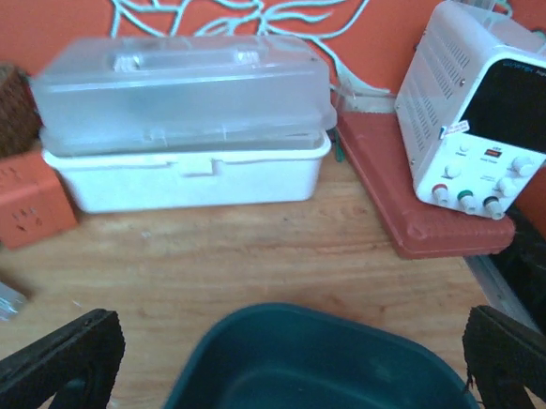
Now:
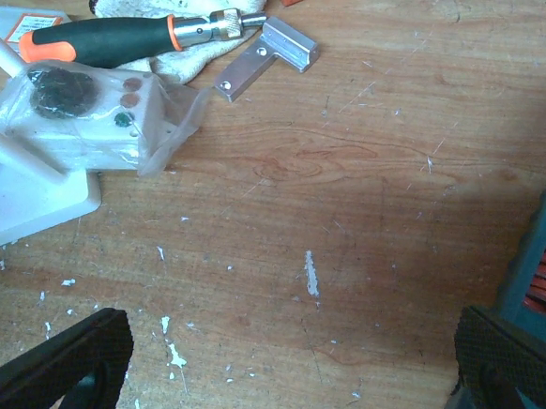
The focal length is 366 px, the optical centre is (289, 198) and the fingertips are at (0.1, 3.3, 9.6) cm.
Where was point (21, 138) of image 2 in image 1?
out of view
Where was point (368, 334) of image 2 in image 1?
out of view
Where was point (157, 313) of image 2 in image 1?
out of view
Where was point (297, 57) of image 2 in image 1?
[1, 306]
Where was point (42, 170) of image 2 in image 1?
out of view
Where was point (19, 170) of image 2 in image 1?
out of view
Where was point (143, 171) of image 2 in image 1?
out of view
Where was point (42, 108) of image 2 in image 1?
out of view
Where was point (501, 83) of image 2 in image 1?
[193, 311]
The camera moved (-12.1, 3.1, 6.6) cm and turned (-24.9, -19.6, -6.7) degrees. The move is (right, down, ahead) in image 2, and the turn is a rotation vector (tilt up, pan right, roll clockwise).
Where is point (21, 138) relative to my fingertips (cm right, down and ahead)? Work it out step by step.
Match in image 1: out of view, so can't triangulate
Depth by eye ≈ 21.4 cm
Right of the camera ≈ -15.9 cm
Down from the camera ≈ -3.6 cm
From the fingertips = (right, down, depth) − fingertips = (-15.9, -3.6, 21.4) − (0.1, 3.3, 9.6) = (-16.0, -6.9, 11.8) cm
Would closing now pinch that exact spot? no
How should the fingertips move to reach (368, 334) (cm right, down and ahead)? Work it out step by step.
Match in image 1: out of view, so can't triangulate
Depth by eye ≈ 19.7 cm
Right of the camera = (x − centre x) × depth ÷ focal length = (368 − 289) × 19.7 ÷ 366 = 4.3 cm
Down from the camera = (y − centre y) × depth ÷ focal length = (334 − 198) × 19.7 ÷ 366 = 7.3 cm
From the fingertips = (right, down, depth) − fingertips = (4.3, 7.3, 19.7) − (0.1, 3.3, 9.6) = (4.2, 4.0, 10.1) cm
Would closing now pinch that exact spot? no
